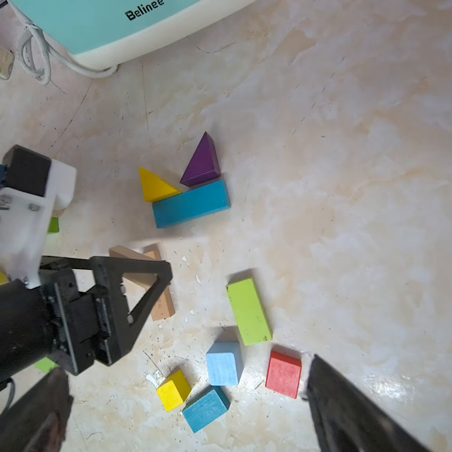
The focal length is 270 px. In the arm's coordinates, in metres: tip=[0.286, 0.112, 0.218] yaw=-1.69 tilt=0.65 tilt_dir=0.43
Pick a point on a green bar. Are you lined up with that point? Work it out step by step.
Green bar: pixel (242, 292)
Going straight down, the gripper lands at: (264, 296)
Error right in the image ~ -0.021 m
Error up in the image ~ 0.005 m
Image right, in the arm's axes = (cos(yaw), sin(yaw)) = (cos(-1.69), sin(-1.69)) = (-0.119, -0.993)
Image up, in the arm's axes = (-sin(yaw), cos(yaw)) = (0.993, -0.119)
Move = error right * image right + error up * image up = -0.021 * (-0.119, -0.993) + 0.005 * (0.993, -0.119) = (0.007, 0.020) m
Goal = tip + move = (0.286, 0.112) + (0.007, 0.020) = (0.293, 0.132) m
Length of the move = sqrt(0.007**2 + 0.020**2) = 0.021 m
Lined up (within 0.02 m)? 0.021 >= 0.02, so no
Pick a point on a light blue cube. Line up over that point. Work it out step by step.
Light blue cube: pixel (223, 356)
Going straight down, the gripper lands at: (264, 296)
Error right in the image ~ -0.038 m
Error up in the image ~ -0.055 m
Image right, in the arm's axes = (cos(yaw), sin(yaw)) = (cos(-1.69), sin(-1.69)) = (-0.119, -0.993)
Image up, in the arm's axes = (-sin(yaw), cos(yaw)) = (0.993, -0.119)
Move = error right * image right + error up * image up = -0.038 * (-0.119, -0.993) + (-0.055) * (0.993, -0.119) = (-0.050, 0.044) m
Goal = tip + move = (0.286, 0.112) + (-0.050, 0.044) = (0.236, 0.156) m
Length of the move = sqrt((-0.050)**2 + 0.044**2) = 0.067 m
Lined up before moving (within 0.02 m)? 0.067 >= 0.02, so no
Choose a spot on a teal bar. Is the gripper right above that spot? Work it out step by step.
Teal bar: pixel (207, 200)
Going straight down, the gripper lands at: (264, 296)
Error right in the image ~ -0.057 m
Error up in the image ~ 0.099 m
Image right, in the arm's axes = (cos(yaw), sin(yaw)) = (cos(-1.69), sin(-1.69)) = (-0.119, -0.993)
Image up, in the arm's axes = (-sin(yaw), cos(yaw)) = (0.993, -0.119)
Move = error right * image right + error up * image up = -0.057 * (-0.119, -0.993) + 0.099 * (0.993, -0.119) = (0.105, 0.045) m
Goal = tip + move = (0.286, 0.112) + (0.105, 0.045) = (0.391, 0.157) m
Length of the move = sqrt(0.105**2 + 0.045**2) = 0.114 m
Lined up (within 0.02 m)? 0.114 >= 0.02, so no
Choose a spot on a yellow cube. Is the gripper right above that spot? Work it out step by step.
Yellow cube: pixel (173, 392)
Going straight down, the gripper lands at: (264, 296)
Error right in the image ~ -0.097 m
Error up in the image ~ -0.101 m
Image right, in the arm's axes = (cos(yaw), sin(yaw)) = (cos(-1.69), sin(-1.69)) = (-0.119, -0.993)
Image up, in the arm's axes = (-sin(yaw), cos(yaw)) = (0.993, -0.119)
Move = error right * image right + error up * image up = -0.097 * (-0.119, -0.993) + (-0.101) * (0.993, -0.119) = (-0.089, 0.108) m
Goal = tip + move = (0.286, 0.112) + (-0.089, 0.108) = (0.197, 0.220) m
Length of the move = sqrt((-0.089)**2 + 0.108**2) = 0.140 m
Lined up (within 0.02 m)? 0.140 >= 0.02, so no
